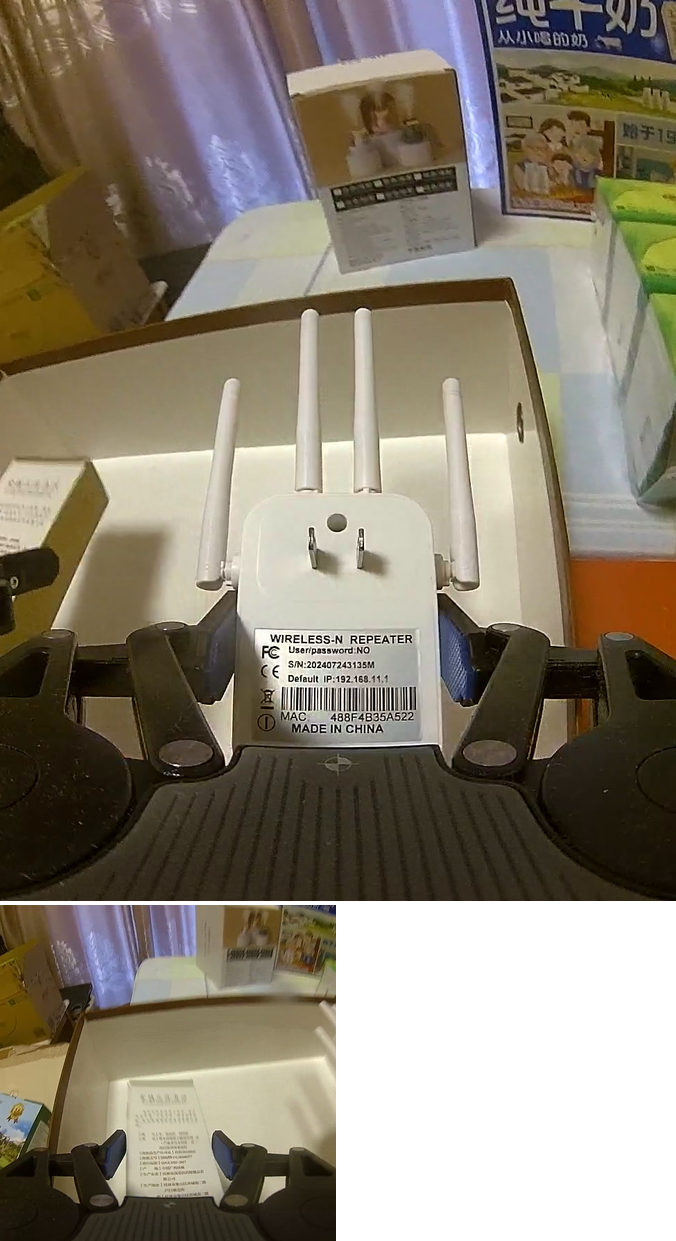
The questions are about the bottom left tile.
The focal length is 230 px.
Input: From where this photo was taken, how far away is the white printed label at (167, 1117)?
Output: Approximately 157 millimeters.
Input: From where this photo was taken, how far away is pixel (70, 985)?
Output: Approximately 1485 millimeters.
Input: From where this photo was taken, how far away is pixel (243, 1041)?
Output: Approximately 276 millimeters.
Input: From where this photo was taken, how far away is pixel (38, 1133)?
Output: Approximately 470 millimeters.
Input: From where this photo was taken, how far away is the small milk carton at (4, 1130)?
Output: Approximately 446 millimeters.
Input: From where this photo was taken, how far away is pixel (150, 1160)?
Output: Approximately 132 millimeters.
